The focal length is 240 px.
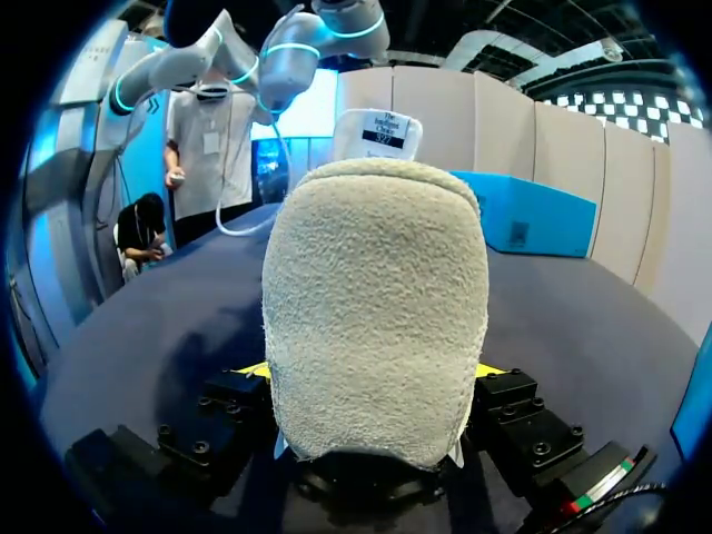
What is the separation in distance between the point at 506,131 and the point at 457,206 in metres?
2.188

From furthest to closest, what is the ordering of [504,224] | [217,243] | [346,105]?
[346,105] → [217,243] → [504,224]

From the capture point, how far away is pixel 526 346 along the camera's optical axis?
16.2 centimetres

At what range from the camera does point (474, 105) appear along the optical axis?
4.532ft

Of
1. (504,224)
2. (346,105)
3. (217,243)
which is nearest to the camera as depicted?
(504,224)

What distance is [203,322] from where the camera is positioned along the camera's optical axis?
0.583ft

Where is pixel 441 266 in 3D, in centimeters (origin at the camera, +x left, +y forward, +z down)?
(-1.6, 5.4, -0.2)

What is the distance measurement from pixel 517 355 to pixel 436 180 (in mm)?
166

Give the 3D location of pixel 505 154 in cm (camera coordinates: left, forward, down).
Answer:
(-114.2, 157.8, -102.4)

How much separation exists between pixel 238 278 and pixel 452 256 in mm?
281

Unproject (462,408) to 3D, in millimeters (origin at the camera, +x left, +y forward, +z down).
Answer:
(-26, 55, 38)

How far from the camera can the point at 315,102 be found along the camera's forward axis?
4.815 ft

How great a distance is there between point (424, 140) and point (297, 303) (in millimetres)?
1930

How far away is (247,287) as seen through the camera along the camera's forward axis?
24.3 centimetres

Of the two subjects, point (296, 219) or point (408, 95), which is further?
point (408, 95)

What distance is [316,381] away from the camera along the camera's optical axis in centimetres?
5.4

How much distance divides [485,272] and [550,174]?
8.069ft

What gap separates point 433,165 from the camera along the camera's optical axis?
5.489ft

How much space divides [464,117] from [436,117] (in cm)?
22.7

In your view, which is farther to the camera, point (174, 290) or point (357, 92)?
point (357, 92)

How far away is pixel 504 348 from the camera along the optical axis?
0.536 ft

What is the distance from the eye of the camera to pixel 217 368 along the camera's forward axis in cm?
13.2
